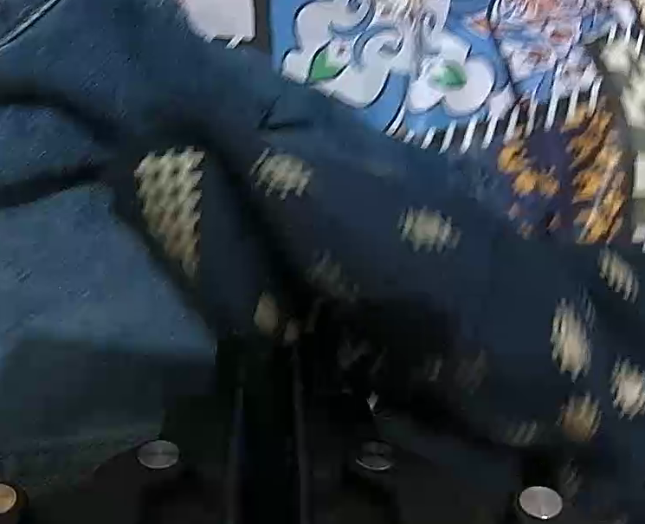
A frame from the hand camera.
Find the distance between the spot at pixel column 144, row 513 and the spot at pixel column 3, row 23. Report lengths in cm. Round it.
Close to 11 cm.
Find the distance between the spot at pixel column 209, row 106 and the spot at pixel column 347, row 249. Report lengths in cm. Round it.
Close to 5 cm.
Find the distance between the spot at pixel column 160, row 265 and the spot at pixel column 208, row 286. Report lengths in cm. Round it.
Close to 2 cm.
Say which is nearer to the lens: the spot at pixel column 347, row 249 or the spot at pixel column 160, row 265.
Pretty sure it's the spot at pixel column 347, row 249.
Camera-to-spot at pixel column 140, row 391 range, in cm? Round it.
The camera is 13 cm from the spot at pixel column 140, row 391.
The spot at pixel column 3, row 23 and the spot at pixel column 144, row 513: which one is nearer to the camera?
The spot at pixel column 144, row 513 is closer.
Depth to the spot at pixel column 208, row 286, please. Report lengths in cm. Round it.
Approximately 12 cm.
